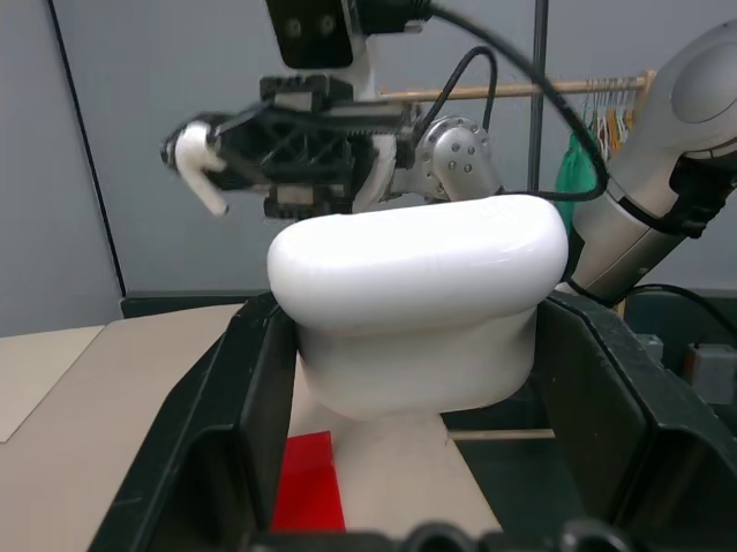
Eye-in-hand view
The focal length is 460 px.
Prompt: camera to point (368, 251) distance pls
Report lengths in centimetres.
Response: 7.6 centimetres

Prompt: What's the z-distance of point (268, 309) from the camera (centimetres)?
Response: 8.5 centimetres

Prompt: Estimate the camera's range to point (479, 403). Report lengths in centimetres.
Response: 9.3 centimetres

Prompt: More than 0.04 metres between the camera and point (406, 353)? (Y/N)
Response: Y

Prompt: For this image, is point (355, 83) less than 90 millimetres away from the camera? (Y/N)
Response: N

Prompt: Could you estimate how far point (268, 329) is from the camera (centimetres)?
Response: 7.9 centimetres

